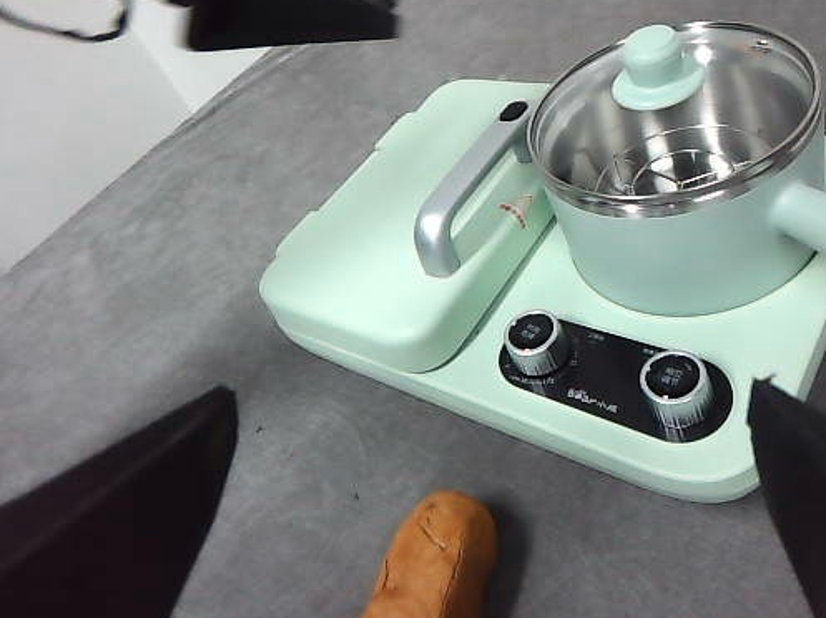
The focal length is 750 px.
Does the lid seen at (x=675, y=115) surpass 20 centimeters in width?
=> no
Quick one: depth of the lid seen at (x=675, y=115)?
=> 41 centimeters
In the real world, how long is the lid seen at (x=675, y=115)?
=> 15 centimeters
